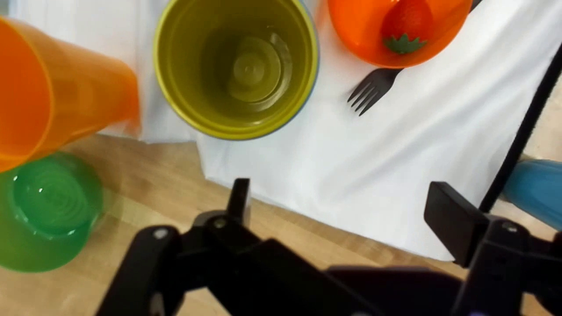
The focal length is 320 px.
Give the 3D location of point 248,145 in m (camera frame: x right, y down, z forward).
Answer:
(-0.033, -0.012, 0.322)

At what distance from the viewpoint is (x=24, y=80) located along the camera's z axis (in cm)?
21.6

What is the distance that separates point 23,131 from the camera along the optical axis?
0.217m

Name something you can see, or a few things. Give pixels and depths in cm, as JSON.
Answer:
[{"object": "black fork", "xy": [373, 89], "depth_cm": 32.1}, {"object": "green bowl", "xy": [44, 219], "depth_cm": 33.6}, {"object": "white cloth", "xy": [351, 163], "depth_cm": 33.6}]

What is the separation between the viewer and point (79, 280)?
356mm

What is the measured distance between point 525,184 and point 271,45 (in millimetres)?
292

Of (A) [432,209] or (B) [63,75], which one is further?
(B) [63,75]

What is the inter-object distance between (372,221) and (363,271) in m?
0.269

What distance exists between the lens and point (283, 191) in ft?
1.109

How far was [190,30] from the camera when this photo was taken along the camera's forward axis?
206mm

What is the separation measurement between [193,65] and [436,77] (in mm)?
236

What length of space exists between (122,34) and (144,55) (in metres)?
0.036

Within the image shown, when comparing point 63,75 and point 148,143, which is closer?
point 63,75

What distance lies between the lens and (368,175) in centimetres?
33.9

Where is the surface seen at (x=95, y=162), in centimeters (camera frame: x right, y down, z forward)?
(-19.0, 0.4, 33.1)

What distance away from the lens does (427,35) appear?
0.907ft

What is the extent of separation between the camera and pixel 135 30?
303mm

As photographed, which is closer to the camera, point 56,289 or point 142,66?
point 142,66
